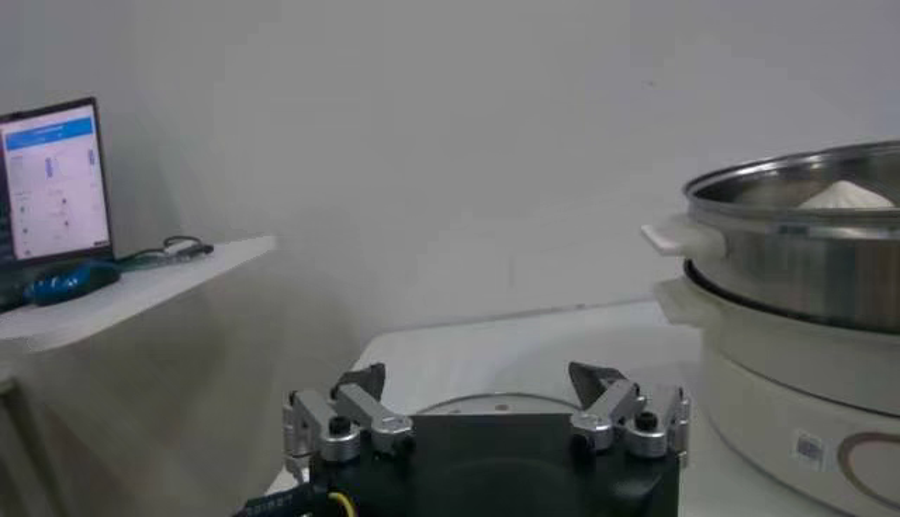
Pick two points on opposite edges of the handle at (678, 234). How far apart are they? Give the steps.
True size ≈ 7.0 cm
Edges: (641, 230), (725, 241)
Apparent size = √((725 − 641)² + (241 − 230)²) = 85 px
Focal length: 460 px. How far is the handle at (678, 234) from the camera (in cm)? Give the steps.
Depth = focal length × true size / apparent size = 460 × 7.0 / 85 = 37.9 cm
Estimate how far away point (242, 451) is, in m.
0.90
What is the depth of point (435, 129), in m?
0.70
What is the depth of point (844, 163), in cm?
45.4
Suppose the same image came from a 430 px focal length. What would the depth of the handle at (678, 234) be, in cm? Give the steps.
Depth = focal length × true size / apparent size = 430 × 7.0 / 85 = 35.4 cm
